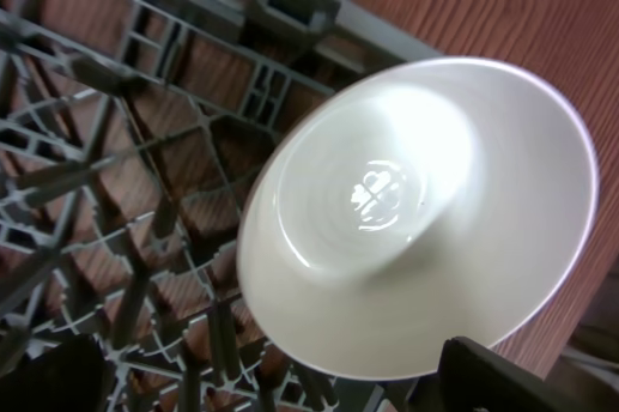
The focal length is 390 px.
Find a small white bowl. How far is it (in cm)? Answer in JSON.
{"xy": [422, 208], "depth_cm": 17.6}
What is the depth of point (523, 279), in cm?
15.0
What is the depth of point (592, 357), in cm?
121.8
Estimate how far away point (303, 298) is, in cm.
16.7
